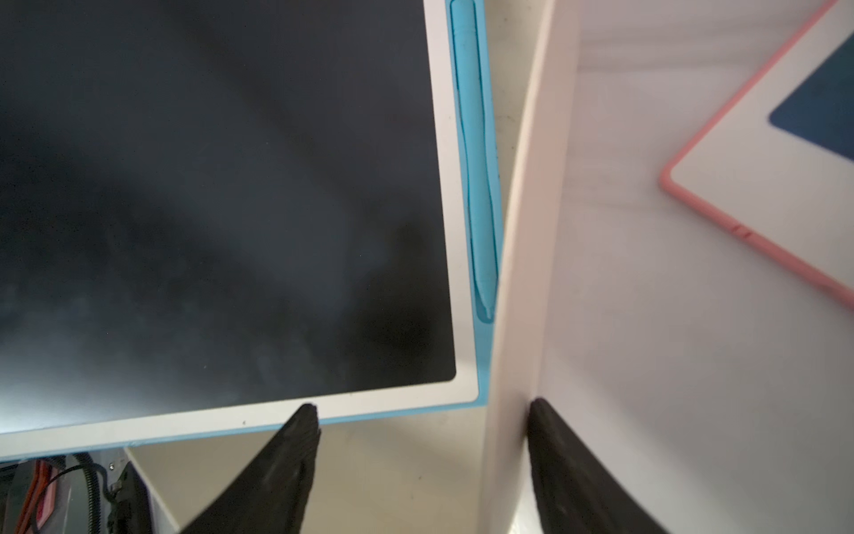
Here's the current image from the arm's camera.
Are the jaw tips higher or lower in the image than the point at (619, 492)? Higher.
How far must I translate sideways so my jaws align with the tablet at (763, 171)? 109 millimetres to the right.
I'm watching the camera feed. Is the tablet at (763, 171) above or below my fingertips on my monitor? Above.
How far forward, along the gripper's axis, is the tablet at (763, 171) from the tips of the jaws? ~34 millimetres.
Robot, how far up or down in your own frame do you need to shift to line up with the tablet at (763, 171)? 68 millimetres up.
